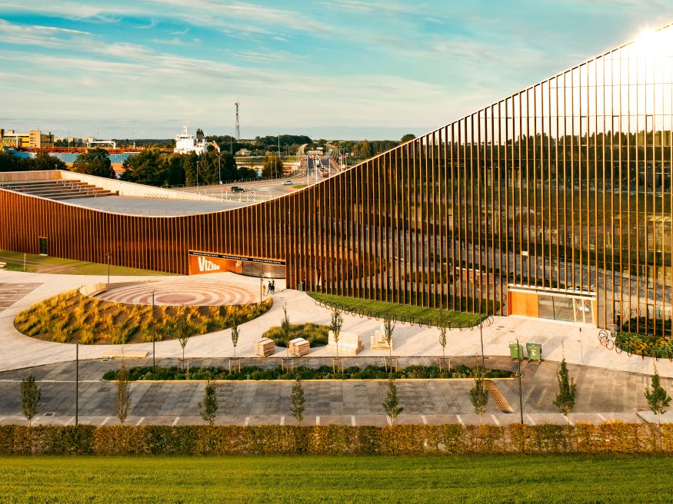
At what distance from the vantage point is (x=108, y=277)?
61.7m

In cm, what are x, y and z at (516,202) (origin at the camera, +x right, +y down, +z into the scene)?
(1310, -361, 4737)

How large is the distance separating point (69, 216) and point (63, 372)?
39.4 metres

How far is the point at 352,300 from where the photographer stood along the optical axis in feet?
180

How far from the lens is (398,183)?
171 feet

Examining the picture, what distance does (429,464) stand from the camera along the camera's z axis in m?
25.8

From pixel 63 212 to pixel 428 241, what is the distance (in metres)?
44.7

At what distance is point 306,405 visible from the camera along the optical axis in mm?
32730

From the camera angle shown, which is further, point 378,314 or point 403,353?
point 378,314

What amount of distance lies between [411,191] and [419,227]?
2950 millimetres

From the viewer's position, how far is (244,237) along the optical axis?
6140cm

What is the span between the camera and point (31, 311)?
165 ft

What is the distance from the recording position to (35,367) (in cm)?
3902

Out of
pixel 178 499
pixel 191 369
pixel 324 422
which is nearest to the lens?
pixel 178 499

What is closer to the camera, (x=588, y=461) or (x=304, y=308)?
(x=588, y=461)

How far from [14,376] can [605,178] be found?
39414 millimetres

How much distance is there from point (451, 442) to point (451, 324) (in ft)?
67.7

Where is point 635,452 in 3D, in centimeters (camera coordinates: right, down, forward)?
(1210, 811, 2640)

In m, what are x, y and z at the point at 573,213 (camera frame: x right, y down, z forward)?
(16.43, -2.64, 45.21)

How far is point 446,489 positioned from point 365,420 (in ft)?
24.6

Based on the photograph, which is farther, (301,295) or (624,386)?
(301,295)

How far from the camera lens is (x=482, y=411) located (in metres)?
30.2

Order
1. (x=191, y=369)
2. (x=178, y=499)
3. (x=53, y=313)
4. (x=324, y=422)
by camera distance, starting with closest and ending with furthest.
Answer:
(x=178, y=499)
(x=324, y=422)
(x=191, y=369)
(x=53, y=313)
